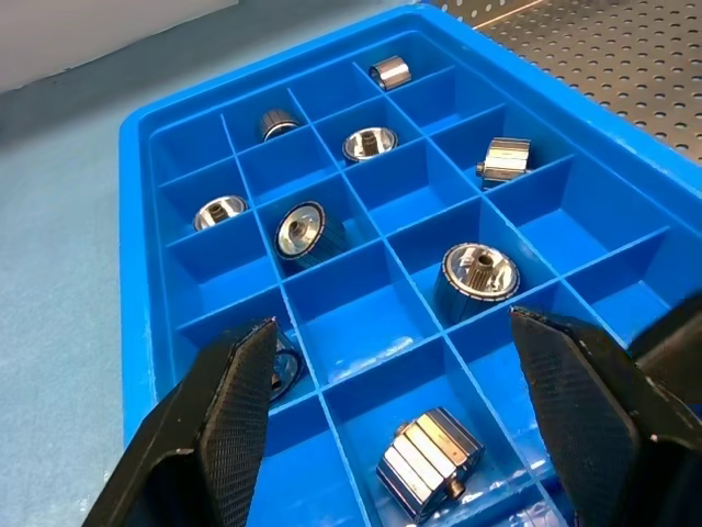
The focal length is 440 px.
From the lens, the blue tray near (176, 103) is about 11.4 in away.
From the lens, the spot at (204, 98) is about 11.5 in away.
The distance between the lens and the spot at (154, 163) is 10.9 in.
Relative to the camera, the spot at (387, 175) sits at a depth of 9.9 in.
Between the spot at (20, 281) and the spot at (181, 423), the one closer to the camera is the spot at (181, 423).
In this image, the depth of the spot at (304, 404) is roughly 6.6 in.
